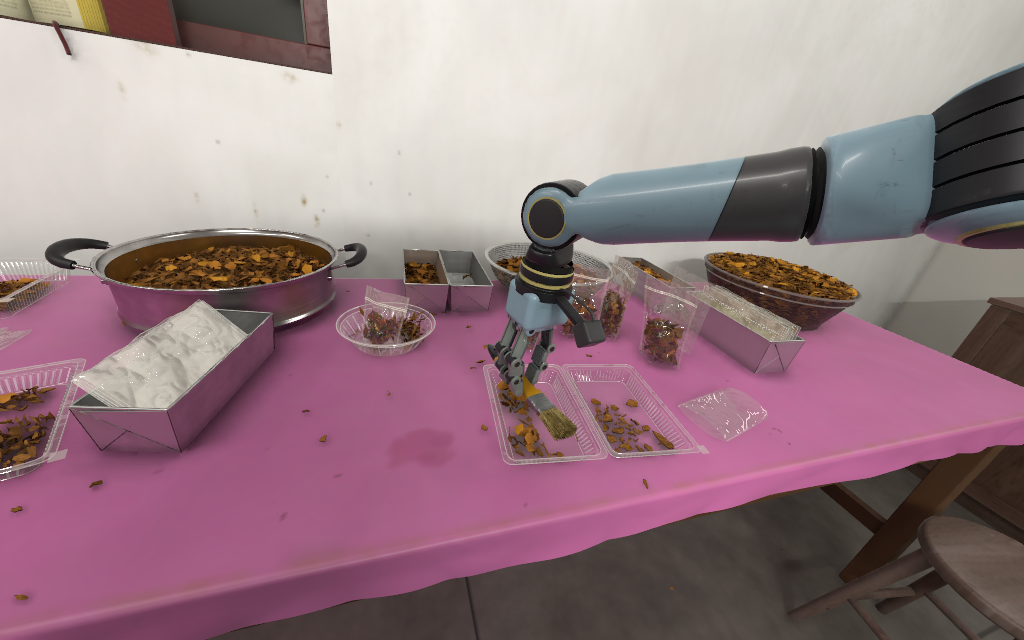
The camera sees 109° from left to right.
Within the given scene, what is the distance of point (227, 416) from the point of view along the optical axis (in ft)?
1.576

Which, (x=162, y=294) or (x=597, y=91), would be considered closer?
(x=162, y=294)

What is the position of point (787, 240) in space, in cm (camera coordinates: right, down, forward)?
(22.5, -6.5, 30.1)

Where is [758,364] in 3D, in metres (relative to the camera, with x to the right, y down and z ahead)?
(0.500, 0.090, 0.750)

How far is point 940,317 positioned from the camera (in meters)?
1.863

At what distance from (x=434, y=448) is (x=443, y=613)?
758 mm

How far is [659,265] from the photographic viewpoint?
4.577 feet

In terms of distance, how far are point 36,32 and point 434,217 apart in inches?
31.91

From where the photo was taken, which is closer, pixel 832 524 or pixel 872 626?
pixel 872 626

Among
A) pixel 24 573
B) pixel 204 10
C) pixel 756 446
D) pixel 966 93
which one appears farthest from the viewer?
pixel 204 10

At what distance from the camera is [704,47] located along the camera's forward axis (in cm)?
107.7

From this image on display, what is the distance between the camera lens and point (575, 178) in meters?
1.143

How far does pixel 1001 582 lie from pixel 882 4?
1605 mm

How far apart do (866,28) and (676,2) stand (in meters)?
0.739

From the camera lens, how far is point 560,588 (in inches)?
40.84

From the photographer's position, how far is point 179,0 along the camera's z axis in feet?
2.676

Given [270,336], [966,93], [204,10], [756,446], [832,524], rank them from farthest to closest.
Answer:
[832,524]
[204,10]
[270,336]
[756,446]
[966,93]

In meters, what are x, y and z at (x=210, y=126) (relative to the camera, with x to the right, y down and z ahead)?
(-0.682, -0.438, 0.836)

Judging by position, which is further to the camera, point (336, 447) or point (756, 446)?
point (756, 446)

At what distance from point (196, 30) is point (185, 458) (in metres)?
0.953

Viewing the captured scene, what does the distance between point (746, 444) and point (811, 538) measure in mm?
1150

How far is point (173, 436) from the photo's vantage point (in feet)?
1.344

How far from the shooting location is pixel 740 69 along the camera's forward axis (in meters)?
1.139
